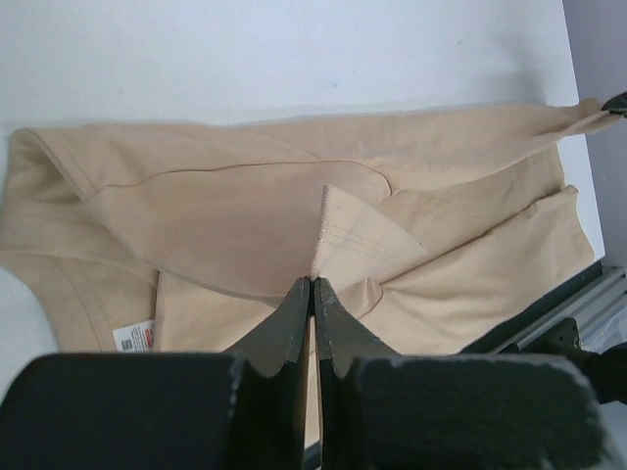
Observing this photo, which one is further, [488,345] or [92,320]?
[488,345]

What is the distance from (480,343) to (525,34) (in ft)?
1.407

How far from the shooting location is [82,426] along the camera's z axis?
30 mm

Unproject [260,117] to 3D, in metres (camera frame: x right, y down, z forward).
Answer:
(-0.041, -0.098, 0.309)

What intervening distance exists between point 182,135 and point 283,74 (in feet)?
0.346

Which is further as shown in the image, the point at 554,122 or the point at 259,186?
the point at 554,122

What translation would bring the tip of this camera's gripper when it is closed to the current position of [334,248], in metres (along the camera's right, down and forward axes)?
(0.011, -0.014, 0.000)

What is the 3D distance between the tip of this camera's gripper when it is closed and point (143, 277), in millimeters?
158

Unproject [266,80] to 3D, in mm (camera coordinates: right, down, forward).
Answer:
(-36, -130, 314)

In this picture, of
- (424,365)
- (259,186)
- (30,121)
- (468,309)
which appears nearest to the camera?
(424,365)

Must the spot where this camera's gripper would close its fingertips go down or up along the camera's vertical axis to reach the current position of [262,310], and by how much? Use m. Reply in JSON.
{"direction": "down", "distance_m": 0.038}

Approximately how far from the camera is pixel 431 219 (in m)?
0.404

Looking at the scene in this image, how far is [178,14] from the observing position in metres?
0.280

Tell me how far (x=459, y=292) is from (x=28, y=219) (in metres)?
0.392

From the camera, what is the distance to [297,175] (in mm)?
317

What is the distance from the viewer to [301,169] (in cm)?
32.0

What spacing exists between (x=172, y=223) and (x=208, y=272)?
4.2 centimetres

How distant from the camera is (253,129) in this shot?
305 mm

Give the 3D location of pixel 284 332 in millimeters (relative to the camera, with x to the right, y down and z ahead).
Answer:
(-6, 22, 90)

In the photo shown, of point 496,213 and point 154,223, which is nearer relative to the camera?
point 154,223

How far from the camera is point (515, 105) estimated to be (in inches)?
19.37

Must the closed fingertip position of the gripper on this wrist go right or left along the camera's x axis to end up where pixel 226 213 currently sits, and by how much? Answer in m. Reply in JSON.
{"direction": "left", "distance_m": 0.062}

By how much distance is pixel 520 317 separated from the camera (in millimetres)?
510

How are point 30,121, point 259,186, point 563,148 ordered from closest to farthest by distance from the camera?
point 30,121 < point 259,186 < point 563,148

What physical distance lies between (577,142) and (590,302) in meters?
0.254

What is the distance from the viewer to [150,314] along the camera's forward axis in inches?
10.28

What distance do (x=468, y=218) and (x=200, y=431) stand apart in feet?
1.483
